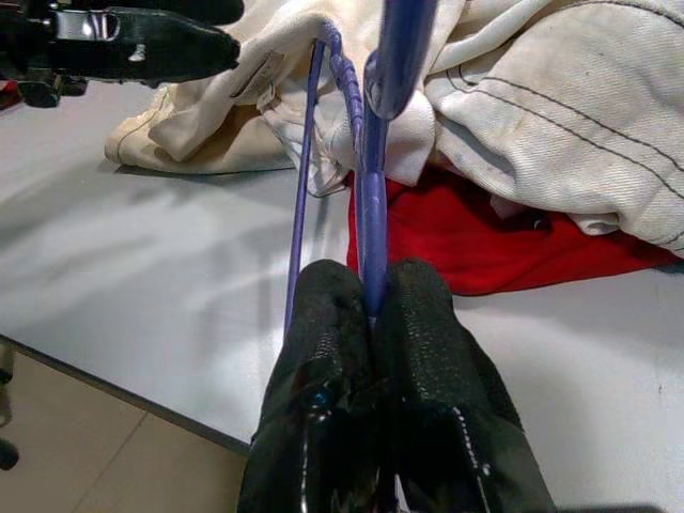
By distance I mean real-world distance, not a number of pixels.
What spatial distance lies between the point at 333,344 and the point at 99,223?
28.0 centimetres

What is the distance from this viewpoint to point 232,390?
183mm

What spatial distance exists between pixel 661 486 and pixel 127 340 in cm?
21.3

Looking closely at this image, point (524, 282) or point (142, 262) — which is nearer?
point (524, 282)

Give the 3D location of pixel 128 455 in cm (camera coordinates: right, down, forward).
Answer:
(-41.1, 39.5, 83.7)

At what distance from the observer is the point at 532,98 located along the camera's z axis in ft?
0.483

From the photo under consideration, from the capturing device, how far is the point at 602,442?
12.4 cm

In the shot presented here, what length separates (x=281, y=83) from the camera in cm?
24.6

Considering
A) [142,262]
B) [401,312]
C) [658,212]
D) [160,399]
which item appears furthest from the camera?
[142,262]

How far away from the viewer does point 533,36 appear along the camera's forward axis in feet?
0.496

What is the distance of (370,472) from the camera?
0.201 feet

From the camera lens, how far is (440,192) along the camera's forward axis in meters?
0.197

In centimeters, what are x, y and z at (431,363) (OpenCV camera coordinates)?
(1.2, 1.6, 6.1)

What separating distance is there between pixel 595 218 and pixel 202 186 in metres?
0.236

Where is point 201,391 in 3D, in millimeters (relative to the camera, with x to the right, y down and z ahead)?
(-60, 60, 185)

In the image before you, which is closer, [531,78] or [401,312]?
[401,312]

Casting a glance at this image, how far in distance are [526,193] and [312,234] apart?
0.369 ft

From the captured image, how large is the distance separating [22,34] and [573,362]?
0.217 metres

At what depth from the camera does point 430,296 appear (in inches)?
2.91

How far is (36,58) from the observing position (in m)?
0.157

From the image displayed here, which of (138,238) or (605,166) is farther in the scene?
(138,238)

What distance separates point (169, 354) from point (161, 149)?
16.8 cm

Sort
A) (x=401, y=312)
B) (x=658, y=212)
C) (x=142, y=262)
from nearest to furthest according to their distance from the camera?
(x=401, y=312) → (x=658, y=212) → (x=142, y=262)
